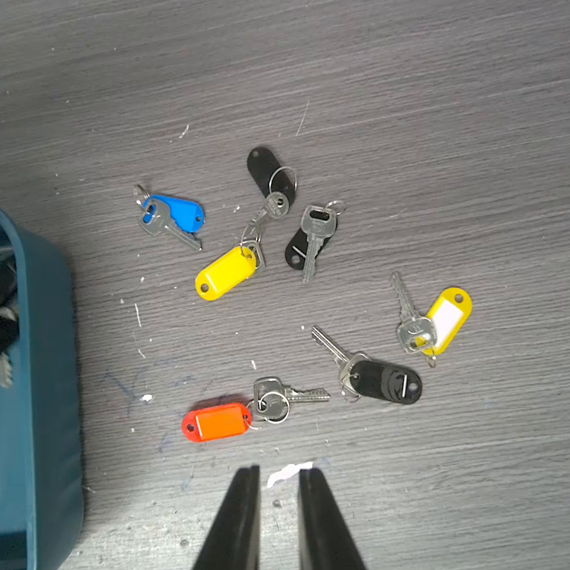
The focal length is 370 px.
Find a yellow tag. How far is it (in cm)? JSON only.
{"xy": [233, 268], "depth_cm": 26.6}
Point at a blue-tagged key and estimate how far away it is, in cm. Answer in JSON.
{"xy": [189, 216], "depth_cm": 27.9}
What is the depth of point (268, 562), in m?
0.25
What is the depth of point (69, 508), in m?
0.24
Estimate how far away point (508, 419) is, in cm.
24.6
